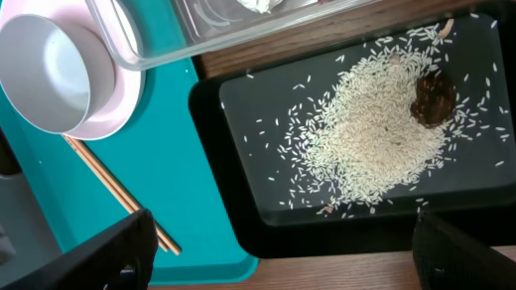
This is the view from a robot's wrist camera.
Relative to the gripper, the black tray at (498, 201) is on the right.
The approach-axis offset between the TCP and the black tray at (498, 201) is 6.0in.
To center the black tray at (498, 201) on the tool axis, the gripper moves 7.4in to the right and 4.6in down.
